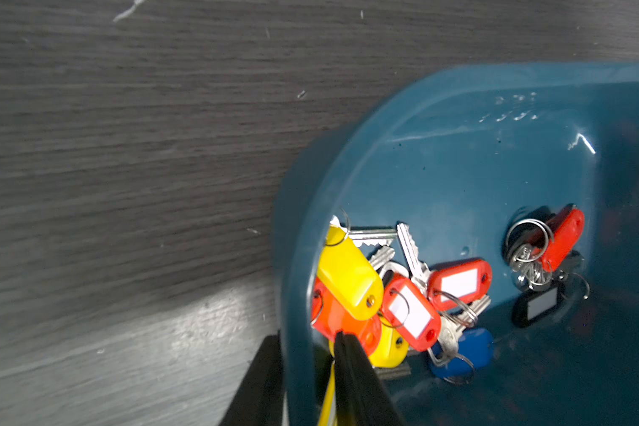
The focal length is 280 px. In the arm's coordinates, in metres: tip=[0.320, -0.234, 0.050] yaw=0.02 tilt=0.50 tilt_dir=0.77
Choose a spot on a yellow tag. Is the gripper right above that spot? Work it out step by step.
Yellow tag: at (347, 274)
Where the gripper would land: (274, 306)
Offset right in the image ≈ 0.023 m
Offset up in the image ≈ 0.020 m
Image right, in the arm's axes = (cos(yaw), sin(yaw)) = (cos(0.02), sin(0.02)) = (1.000, 0.020)
Image up, in the arm's axes = (-sin(yaw), cos(yaw)) = (-0.020, 1.000)
Move = offset right × image right + offset up × image up = 0.023 × (1.000, 0.020) + 0.020 × (-0.020, 1.000) = (0.023, 0.020) m
Target = tip + move = (0.320, -0.234) + (0.023, 0.020) = (0.343, -0.214) m
Distance to move = √(0.023² + 0.020²) = 0.030 m
Lined up (within 0.02 m)? 0.030 ≥ 0.02, so no
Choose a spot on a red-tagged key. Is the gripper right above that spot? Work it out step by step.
Red-tagged key: at (409, 311)
Where the gripper would land: (274, 306)
Offset right in the image ≈ 0.059 m
Offset up in the image ≈ -0.004 m
Image right, in the arm's axes = (cos(yaw), sin(yaw)) = (cos(0.02), sin(0.02)) = (1.000, 0.020)
Image up, in the arm's axes = (-sin(yaw), cos(yaw)) = (-0.020, 1.000)
Move = offset right × image right + offset up × image up = 0.059 × (1.000, 0.020) + (-0.004) × (-0.020, 1.000) = (0.059, -0.003) m
Target = tip + move = (0.320, -0.234) + (0.059, -0.003) = (0.379, -0.237) m
Distance to move = √(0.059² + (-0.003)²) = 0.059 m
Lined up (within 0.02 m)? 0.059 ≥ 0.02, so no
